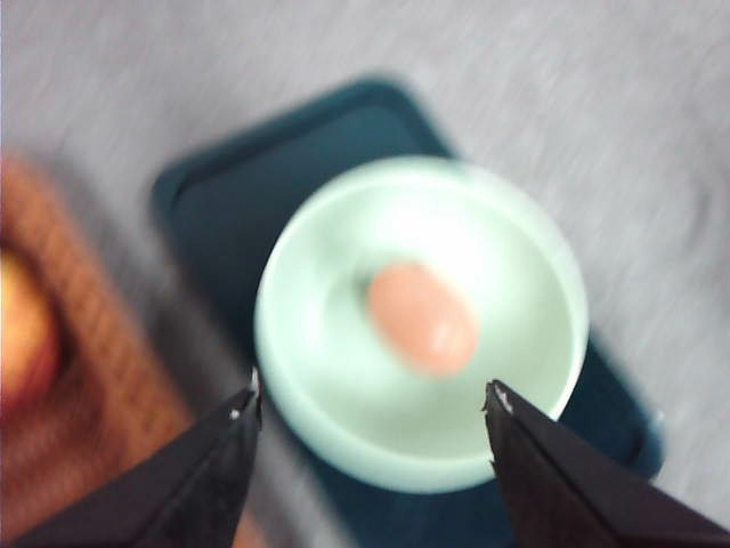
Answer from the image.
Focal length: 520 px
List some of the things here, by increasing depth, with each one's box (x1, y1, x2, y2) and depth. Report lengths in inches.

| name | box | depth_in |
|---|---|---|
| red yellow apple | [0, 248, 60, 422] | 7.8 |
| brown woven basket | [0, 154, 192, 542] | 8.4 |
| light green bowl | [256, 156, 589, 493] | 9.6 |
| brown egg | [367, 263, 479, 376] | 10.5 |
| dark teal tray | [153, 80, 663, 548] | 11.0 |

